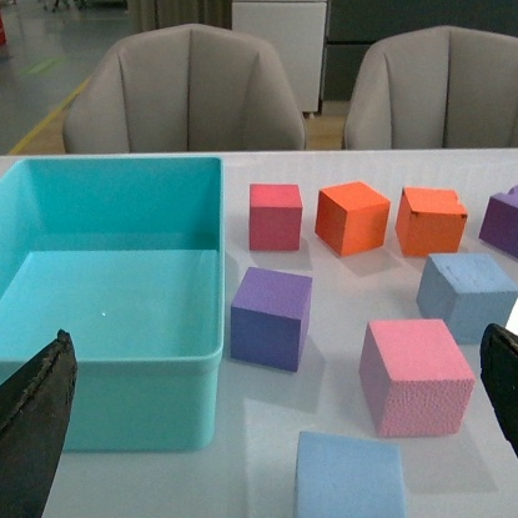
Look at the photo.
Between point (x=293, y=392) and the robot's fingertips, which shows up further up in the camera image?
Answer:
The robot's fingertips are further up in the camera image.
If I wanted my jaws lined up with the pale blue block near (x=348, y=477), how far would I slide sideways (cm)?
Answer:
Just about 6.3 cm to the right.
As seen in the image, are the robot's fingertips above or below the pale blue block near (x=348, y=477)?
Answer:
In the image, the robot's fingertips are above the pale blue block near (x=348, y=477).
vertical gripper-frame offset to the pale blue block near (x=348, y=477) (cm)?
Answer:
About 18.7 cm down.
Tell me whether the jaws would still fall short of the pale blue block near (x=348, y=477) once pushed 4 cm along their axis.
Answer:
yes
